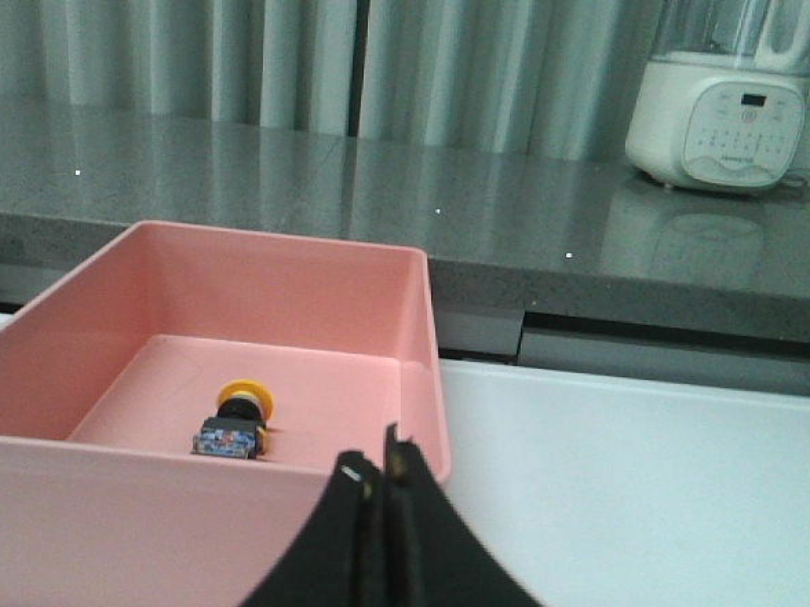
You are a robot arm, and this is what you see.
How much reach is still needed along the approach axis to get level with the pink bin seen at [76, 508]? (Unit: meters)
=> About 0.149 m, forward only.
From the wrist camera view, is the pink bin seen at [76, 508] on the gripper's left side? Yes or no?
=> yes
